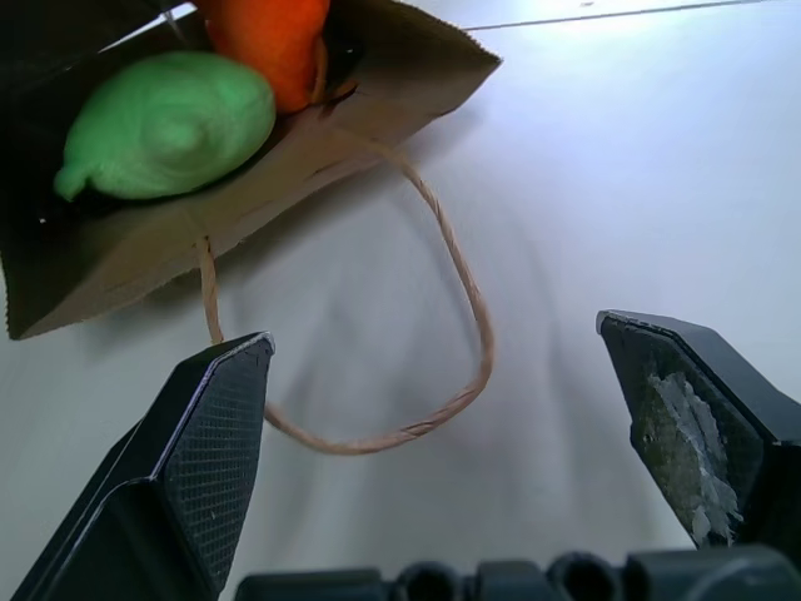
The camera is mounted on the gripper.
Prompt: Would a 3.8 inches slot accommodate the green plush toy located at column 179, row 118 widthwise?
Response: Yes

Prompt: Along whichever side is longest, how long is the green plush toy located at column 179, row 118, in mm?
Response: 80 millimetres

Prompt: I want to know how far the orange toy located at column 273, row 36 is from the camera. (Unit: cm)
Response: 20 centimetres

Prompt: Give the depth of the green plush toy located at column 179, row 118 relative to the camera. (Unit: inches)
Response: 7 inches

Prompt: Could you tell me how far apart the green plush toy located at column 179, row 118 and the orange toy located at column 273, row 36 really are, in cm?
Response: 5 centimetres

